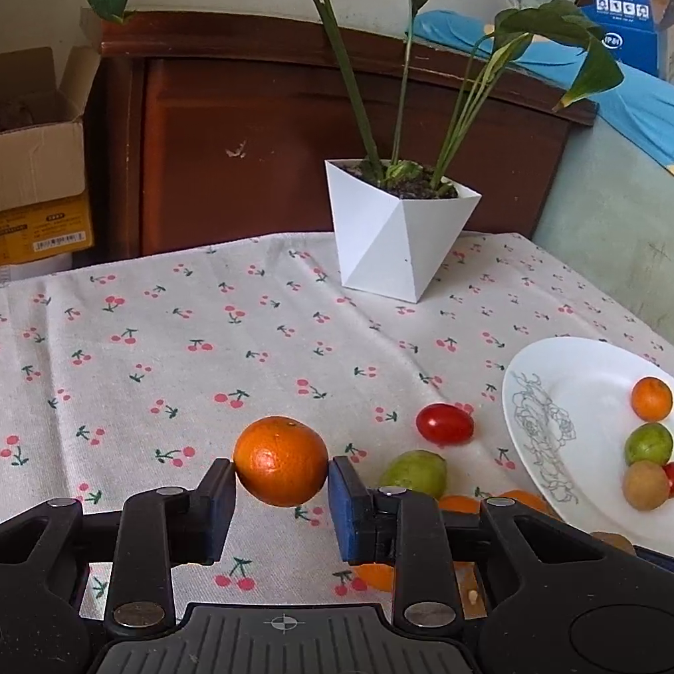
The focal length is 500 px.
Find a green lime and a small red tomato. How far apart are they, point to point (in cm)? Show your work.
Green lime: pixel (651, 441), depth ≈ 22.2 cm
Small red tomato: pixel (441, 423), depth ≈ 23.9 cm
Difference across the image ≈ 12.9 cm
Depth difference = 23.9 - 22.2 = 1.7 cm
Straight-line distance = sqrt(difference across the image^2 + depth difference^2) = sqrt(12.9^2 + 1.7^2) = 13.0 cm
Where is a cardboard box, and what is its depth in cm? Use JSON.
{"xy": [20, 183], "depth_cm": 37.1}
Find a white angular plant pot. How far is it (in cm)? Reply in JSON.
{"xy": [393, 243], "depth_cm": 31.7}
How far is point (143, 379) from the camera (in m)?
0.250
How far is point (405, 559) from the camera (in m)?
0.077
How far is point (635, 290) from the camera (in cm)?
43.1
